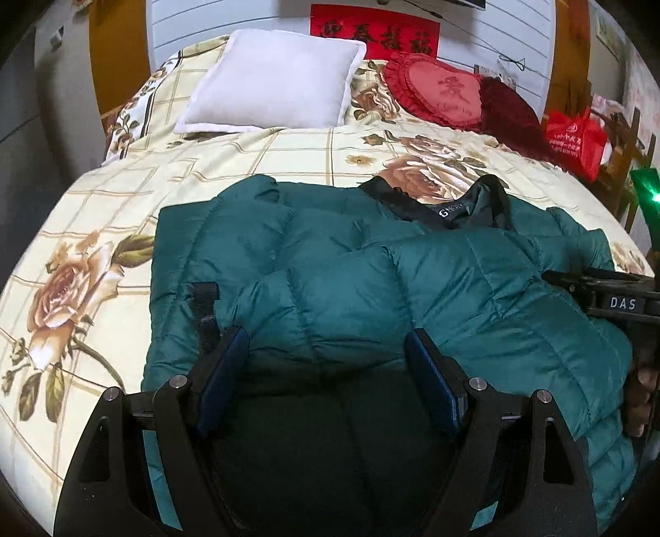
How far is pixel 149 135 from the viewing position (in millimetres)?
491

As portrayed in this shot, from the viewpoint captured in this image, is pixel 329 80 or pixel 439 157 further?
pixel 329 80

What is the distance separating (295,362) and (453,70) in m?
1.091

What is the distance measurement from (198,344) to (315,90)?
577mm

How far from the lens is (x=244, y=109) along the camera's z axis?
0.459 m

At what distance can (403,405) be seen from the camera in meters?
0.093

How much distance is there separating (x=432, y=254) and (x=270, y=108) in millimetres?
516

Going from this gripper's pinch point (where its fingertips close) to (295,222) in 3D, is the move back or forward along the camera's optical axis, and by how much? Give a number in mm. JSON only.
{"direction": "forward", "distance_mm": 26}

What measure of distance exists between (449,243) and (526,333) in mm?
69

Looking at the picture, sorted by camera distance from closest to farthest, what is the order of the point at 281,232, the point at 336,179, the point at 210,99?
1. the point at 281,232
2. the point at 336,179
3. the point at 210,99

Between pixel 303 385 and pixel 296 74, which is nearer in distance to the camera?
pixel 303 385

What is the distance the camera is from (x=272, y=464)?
7.0cm

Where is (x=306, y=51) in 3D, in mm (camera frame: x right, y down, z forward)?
(-51, -543, 459)

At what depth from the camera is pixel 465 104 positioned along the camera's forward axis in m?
0.674

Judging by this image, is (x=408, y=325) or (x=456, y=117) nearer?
(x=408, y=325)

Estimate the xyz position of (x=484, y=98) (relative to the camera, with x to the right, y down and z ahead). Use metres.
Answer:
(0.607, -0.660, 0.676)

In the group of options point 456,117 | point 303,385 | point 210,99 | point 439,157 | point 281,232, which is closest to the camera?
point 303,385

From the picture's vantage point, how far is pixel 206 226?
0.462 feet

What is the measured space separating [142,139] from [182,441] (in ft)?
2.469

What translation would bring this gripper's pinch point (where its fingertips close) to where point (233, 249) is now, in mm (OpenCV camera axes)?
(-51, -46, 1)

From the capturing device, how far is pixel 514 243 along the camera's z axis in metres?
0.140

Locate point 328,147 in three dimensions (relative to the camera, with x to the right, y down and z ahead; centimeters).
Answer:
(0.3, -20.4, 38.9)

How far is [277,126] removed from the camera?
0.486m

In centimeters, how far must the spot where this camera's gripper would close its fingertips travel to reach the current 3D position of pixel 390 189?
15.7

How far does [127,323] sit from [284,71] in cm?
58.6

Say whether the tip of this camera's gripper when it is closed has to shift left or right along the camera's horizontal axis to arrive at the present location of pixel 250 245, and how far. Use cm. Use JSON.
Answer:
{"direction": "left", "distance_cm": 4.2}

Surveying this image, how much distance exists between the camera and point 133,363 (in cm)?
13.6
